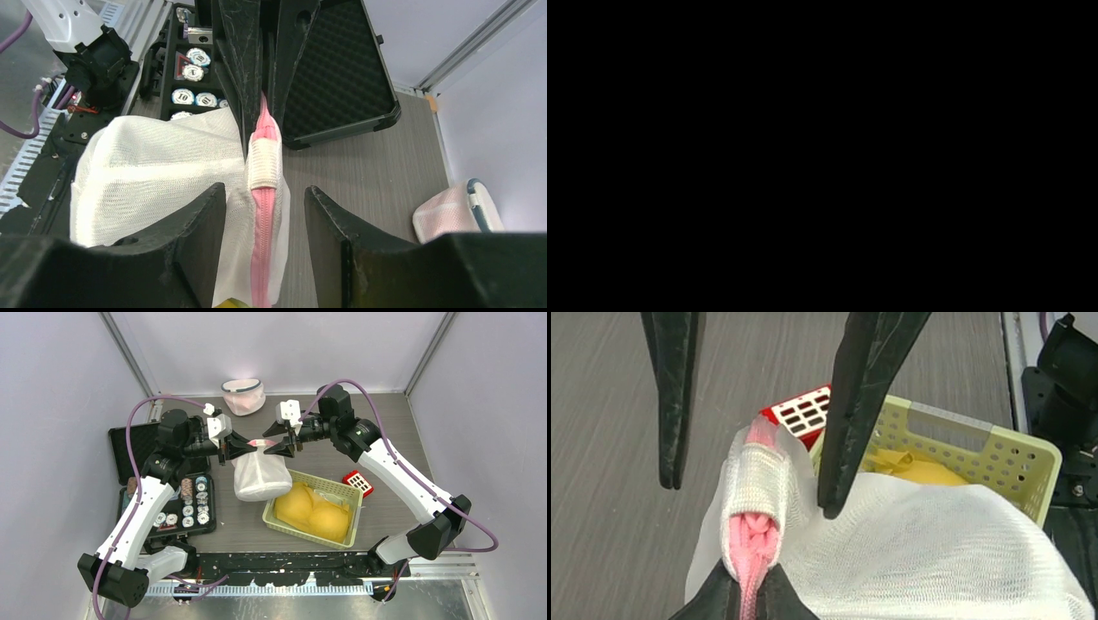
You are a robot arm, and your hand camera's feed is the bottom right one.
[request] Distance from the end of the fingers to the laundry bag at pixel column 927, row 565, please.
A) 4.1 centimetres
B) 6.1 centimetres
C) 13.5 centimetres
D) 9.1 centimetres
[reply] B
